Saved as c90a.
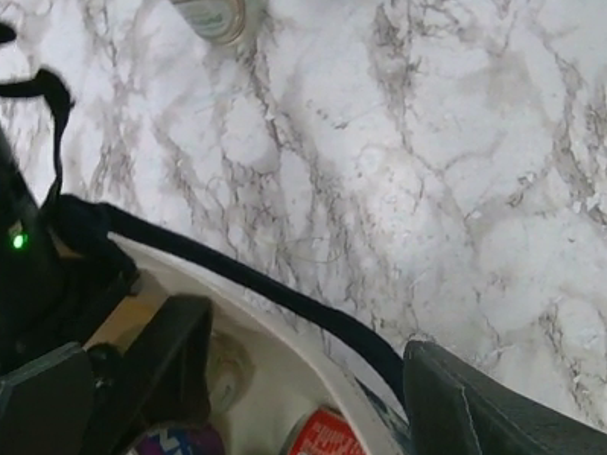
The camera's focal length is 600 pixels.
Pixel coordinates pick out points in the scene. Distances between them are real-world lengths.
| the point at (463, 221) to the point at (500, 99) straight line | 98 millimetres. |
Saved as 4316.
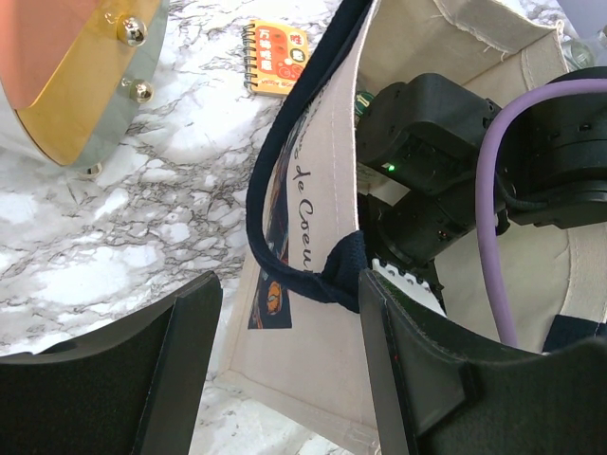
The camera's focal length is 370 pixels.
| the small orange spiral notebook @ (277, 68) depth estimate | 470 millimetres. |
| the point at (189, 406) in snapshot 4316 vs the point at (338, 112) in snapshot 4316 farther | The point at (338, 112) in snapshot 4316. |
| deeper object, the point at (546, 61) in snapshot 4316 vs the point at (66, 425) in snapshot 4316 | The point at (546, 61) in snapshot 4316. |
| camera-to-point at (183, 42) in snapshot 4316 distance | 453 millimetres. |
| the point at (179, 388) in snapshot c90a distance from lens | 255 millimetres. |
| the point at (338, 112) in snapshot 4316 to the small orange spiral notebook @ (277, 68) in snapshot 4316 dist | 340 millimetres. |
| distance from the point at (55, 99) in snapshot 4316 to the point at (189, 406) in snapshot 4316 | 230 millimetres. |
